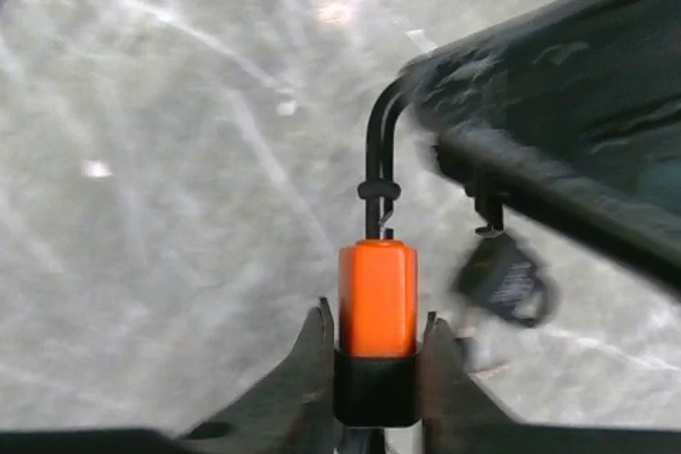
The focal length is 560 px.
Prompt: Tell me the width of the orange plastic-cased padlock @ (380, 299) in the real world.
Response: 18 mm.

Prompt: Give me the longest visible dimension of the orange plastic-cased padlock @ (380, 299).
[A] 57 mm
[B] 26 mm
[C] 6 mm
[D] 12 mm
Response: [B]

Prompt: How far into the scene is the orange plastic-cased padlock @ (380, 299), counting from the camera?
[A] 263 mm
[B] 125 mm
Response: [B]

